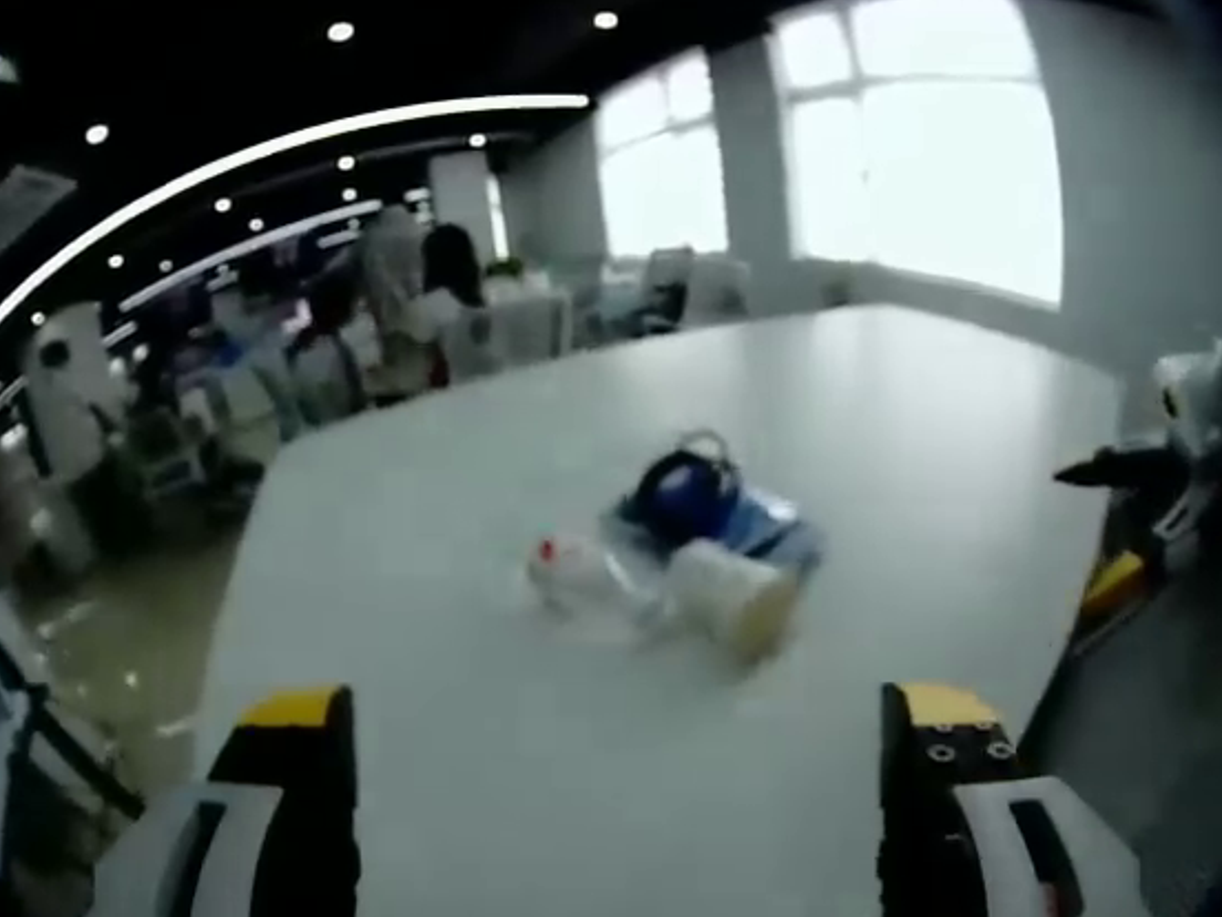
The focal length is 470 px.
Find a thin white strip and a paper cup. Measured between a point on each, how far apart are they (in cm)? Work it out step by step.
Thin white strip: pixel (485, 105), depth ≈ 316.2 cm
Paper cup: pixel (740, 599), depth ≈ 30.6 cm
Gap across the image ≈ 392.6 cm
Depth gap = 316.2 − 30.6 = 285.6 cm
Straight-line distance = √(gap across the image² + depth gap²) = √(392.6² + 285.6²) = 485.5 cm
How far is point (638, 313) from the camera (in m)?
2.831
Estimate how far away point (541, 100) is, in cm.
331.3
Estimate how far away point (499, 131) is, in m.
4.106
